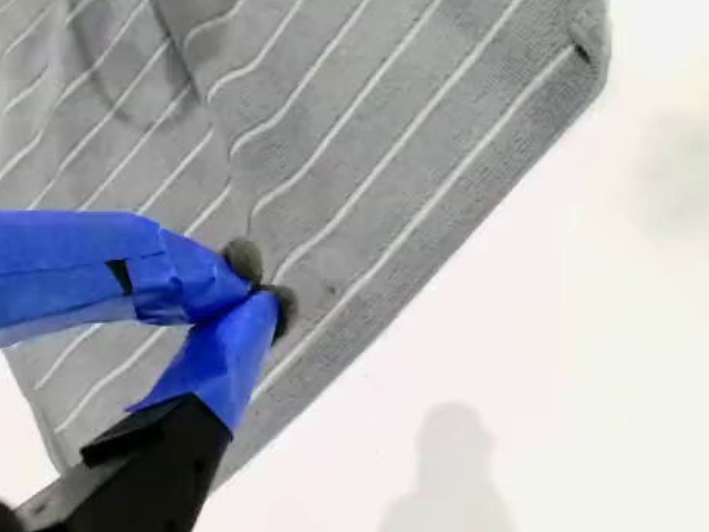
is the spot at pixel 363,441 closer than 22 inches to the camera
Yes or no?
Yes
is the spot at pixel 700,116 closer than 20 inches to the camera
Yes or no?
Yes
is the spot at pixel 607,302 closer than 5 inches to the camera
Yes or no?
No
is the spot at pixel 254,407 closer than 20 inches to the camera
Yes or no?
Yes
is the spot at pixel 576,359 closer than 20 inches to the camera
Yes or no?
Yes
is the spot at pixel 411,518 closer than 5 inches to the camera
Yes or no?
No
